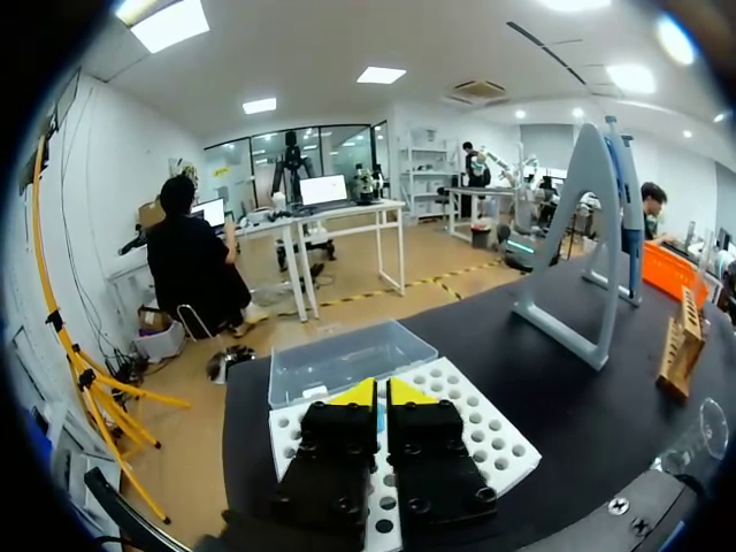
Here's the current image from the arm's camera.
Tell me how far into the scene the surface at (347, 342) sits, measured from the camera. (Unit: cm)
approximately 25.0cm
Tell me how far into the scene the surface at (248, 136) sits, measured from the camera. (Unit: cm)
approximately 404.3cm
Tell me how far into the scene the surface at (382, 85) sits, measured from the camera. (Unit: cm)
approximately 308.7cm
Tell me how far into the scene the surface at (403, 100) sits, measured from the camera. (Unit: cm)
approximately 371.9cm
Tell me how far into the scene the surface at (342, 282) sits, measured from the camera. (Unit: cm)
approximately 232.7cm
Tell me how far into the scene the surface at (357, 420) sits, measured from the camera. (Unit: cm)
approximately 7.8cm
